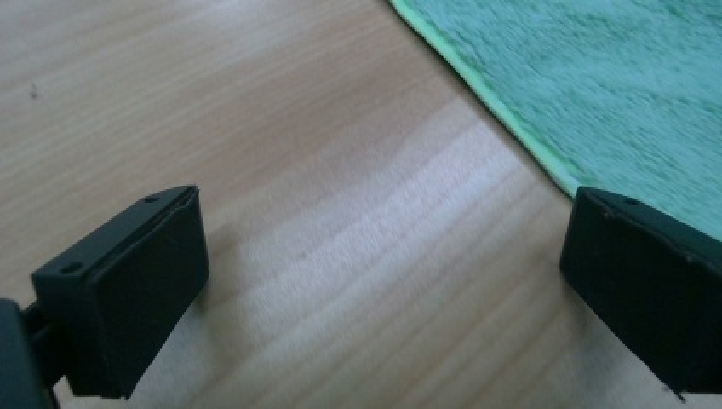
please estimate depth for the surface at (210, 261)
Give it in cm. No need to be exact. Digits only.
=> 10
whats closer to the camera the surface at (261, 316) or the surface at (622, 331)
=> surface at (622, 331)
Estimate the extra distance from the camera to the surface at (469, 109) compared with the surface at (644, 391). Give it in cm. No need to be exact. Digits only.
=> 3
